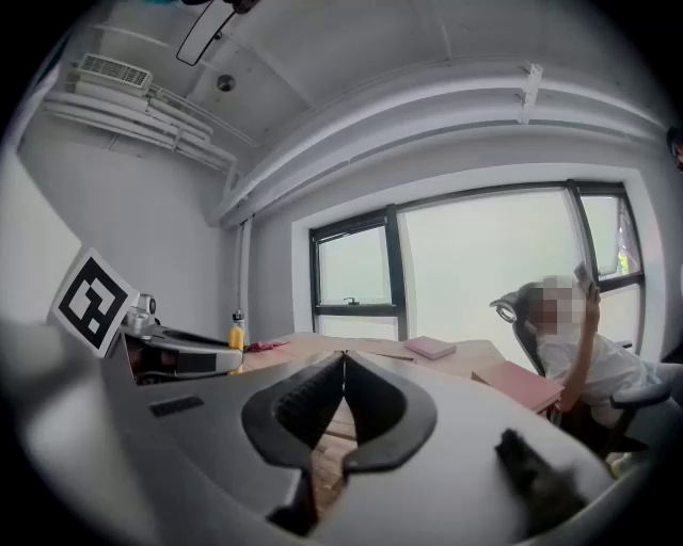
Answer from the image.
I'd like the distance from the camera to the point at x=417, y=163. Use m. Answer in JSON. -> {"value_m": 0.968}
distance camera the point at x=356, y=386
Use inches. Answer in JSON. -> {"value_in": 3.3}
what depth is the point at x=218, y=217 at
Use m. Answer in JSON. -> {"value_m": 1.576}
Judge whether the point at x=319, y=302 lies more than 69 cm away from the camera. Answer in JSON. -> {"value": true}
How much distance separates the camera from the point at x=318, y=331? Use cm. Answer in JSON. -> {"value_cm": 167.6}
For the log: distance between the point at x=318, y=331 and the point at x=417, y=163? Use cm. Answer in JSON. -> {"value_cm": 178.3}
